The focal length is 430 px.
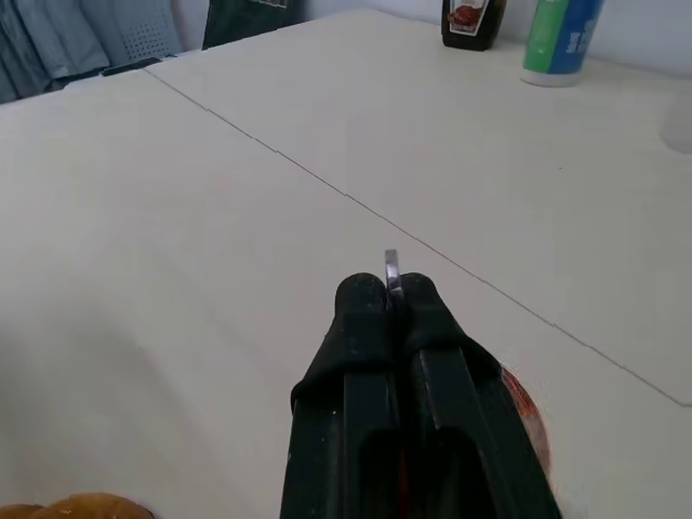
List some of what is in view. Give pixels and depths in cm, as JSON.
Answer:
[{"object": "spoon", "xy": [391, 269], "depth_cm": 9.5}]

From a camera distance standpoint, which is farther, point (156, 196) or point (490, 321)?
point (156, 196)

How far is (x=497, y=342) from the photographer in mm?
216

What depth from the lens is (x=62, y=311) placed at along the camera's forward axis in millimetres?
248

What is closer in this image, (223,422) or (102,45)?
(223,422)

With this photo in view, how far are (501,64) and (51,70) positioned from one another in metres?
1.168

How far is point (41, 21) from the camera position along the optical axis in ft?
3.472

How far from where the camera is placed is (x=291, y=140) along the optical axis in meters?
0.390

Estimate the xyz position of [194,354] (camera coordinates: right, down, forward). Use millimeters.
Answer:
(-76, 49, 221)

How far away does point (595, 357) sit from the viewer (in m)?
0.206

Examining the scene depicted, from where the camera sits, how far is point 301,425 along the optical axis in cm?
6.2

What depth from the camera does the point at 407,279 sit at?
0.305ft

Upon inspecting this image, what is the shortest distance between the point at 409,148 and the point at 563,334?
20.7 cm

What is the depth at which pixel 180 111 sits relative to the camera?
45.7 cm

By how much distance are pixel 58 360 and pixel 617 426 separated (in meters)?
0.271

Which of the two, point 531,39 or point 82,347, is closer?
point 82,347

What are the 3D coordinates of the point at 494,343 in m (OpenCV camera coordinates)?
(0.078, 0.043, 0.216)

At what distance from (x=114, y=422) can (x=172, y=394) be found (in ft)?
0.090
